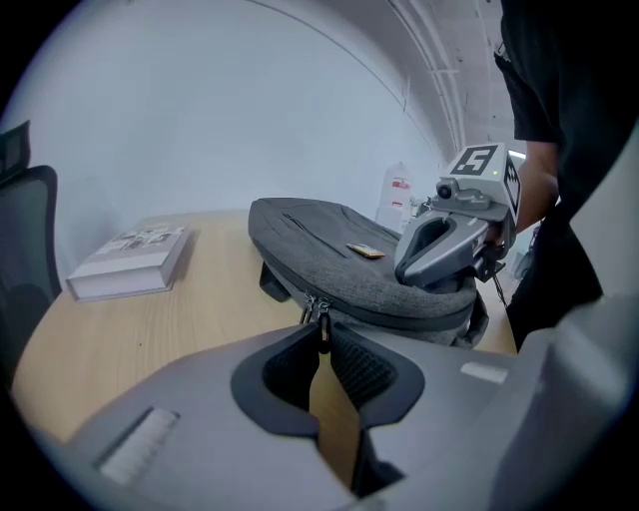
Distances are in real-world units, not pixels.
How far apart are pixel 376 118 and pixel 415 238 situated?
62.03 inches

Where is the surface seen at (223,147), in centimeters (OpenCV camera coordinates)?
(-46.0, -49.5, 54.5)

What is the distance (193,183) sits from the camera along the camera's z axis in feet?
1.724

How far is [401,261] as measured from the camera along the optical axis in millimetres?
141

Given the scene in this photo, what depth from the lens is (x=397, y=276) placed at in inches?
5.29

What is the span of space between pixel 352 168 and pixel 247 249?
1.146 meters

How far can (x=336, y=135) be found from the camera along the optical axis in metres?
0.905

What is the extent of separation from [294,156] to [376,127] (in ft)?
3.125

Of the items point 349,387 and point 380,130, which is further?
point 380,130

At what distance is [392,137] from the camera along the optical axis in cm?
128.5

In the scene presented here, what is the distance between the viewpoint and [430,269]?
11.5cm

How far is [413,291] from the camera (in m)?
0.107

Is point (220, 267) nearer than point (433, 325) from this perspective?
No

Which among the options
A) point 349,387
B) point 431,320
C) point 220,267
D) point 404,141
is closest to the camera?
point 349,387

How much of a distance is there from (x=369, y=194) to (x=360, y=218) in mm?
1122

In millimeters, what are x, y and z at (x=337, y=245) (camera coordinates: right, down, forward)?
(27, -13, 250)

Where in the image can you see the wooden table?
[151, 334]

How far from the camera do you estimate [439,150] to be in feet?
6.486
